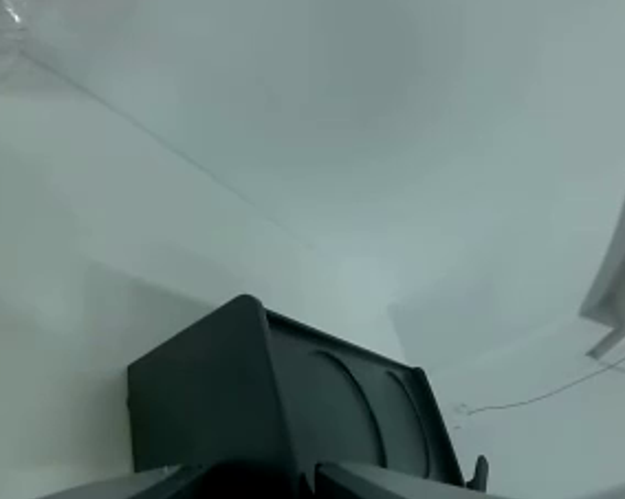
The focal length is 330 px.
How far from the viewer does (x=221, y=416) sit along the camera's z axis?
95 mm

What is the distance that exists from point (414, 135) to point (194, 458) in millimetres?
353

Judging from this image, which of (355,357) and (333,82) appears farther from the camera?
(333,82)

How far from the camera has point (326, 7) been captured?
23.4cm

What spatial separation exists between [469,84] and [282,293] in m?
0.28

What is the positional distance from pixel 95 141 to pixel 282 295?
0.665ft

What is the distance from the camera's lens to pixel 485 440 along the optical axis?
5.604 ft

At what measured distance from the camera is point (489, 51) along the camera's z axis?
11.49 inches

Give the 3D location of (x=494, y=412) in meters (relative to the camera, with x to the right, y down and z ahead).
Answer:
(1.105, 0.906, 1.740)

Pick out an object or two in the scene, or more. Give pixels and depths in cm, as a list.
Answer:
- box (302, 392): 11.8 cm

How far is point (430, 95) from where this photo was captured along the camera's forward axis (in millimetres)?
318

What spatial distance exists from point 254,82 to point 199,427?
25.8 cm

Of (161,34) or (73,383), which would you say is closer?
(73,383)

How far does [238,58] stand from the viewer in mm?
243

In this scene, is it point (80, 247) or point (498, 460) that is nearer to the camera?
point (80, 247)

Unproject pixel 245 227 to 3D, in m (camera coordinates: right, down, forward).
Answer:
(-0.063, -0.022, 0.315)

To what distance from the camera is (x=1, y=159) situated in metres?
0.12

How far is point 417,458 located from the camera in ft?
0.56
